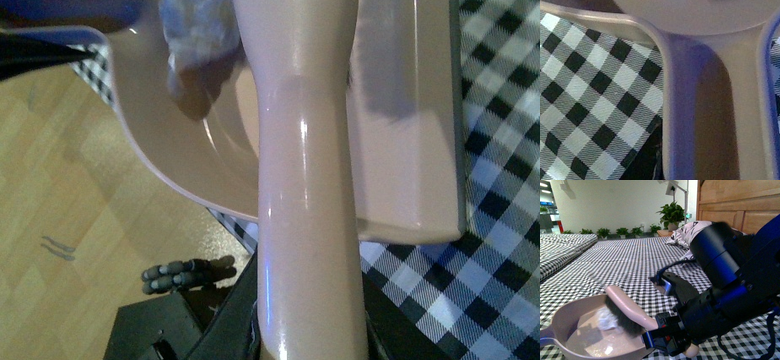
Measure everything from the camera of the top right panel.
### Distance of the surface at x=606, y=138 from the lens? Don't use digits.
eighteen centimetres

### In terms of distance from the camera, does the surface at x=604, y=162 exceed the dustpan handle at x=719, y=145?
yes

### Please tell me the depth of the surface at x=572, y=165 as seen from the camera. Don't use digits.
eighteen centimetres

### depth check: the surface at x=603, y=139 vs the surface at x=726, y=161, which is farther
the surface at x=603, y=139

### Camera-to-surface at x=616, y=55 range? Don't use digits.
nineteen centimetres

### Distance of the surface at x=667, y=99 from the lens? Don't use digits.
nine centimetres

